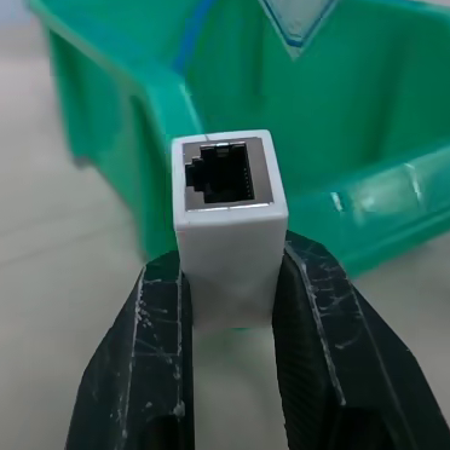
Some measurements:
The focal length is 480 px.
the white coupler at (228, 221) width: 18 mm
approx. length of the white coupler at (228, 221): 36 mm
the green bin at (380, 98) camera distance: 185 mm
